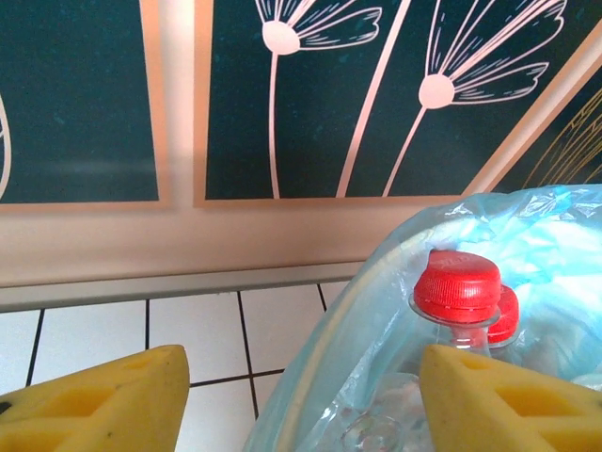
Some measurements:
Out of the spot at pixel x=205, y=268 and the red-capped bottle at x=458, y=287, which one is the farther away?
The more distant is the spot at pixel x=205, y=268.
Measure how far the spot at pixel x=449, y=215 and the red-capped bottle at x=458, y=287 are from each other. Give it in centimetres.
Around 3.3 centimetres.
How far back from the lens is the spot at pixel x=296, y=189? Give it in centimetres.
About 38.3 centimetres.
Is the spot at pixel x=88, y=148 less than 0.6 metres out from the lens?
Yep
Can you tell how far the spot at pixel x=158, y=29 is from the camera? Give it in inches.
9.2 inches or so.
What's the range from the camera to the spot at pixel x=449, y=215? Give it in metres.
Approximately 0.146 metres.
